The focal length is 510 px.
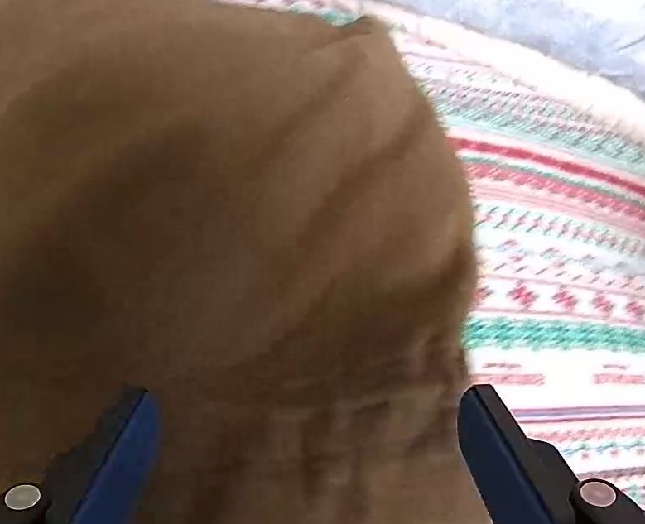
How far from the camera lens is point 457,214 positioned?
0.21 meters

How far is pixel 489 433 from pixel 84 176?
0.17 metres

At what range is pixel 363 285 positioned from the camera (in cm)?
18.5

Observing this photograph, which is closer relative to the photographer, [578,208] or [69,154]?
[69,154]

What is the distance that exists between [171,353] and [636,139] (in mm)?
398

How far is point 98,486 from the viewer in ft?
0.24

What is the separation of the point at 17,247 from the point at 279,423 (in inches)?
4.55

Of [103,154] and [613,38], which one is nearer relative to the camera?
[103,154]

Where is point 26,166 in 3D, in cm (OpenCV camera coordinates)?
(-12.7, -4.1, 19.0)

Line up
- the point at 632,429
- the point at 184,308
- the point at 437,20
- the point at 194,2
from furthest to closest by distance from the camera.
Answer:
the point at 437,20
the point at 194,2
the point at 632,429
the point at 184,308

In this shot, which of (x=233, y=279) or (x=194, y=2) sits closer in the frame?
(x=233, y=279)

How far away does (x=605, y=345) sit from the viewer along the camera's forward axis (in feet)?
0.80

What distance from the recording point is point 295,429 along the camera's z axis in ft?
0.49

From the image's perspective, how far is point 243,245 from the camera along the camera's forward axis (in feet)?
0.61

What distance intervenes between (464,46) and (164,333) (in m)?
0.34

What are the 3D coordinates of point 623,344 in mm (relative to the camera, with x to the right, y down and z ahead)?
(168, 46, 247)

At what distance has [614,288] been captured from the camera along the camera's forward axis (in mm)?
276

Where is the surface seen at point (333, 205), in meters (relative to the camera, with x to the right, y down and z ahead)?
(0.004, -0.022, 0.203)

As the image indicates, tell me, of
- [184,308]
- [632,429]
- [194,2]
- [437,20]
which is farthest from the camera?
[437,20]

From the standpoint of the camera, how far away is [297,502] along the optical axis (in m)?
0.14

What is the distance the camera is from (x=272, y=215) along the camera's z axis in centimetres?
19.6

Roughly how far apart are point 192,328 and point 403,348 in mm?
72

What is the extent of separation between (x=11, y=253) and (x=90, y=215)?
0.114 ft
